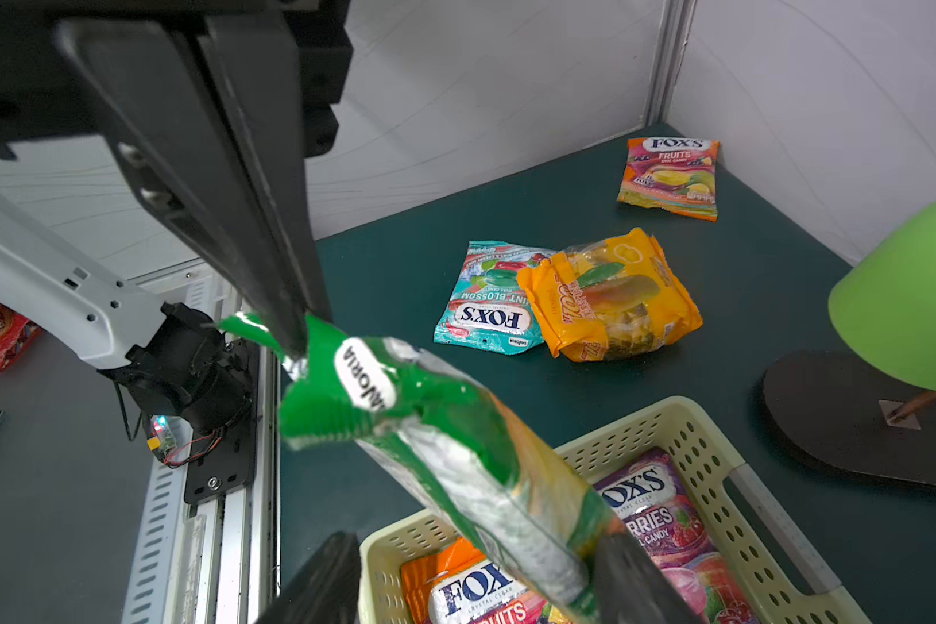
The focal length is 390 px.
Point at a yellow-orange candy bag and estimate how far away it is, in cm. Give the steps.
Location: (612, 305)
Endpoints: (542, 331), (671, 271)
Span in the image = √((671 - 542)² + (331 - 271)²) = 142 px
True span ≈ 16.4 cm
Distance from the camera = focal length · true span / span in the image = 390 · 16.4 / 142 = 45.0 cm
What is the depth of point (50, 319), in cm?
30.0
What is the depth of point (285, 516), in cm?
39.7
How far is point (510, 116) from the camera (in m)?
0.63
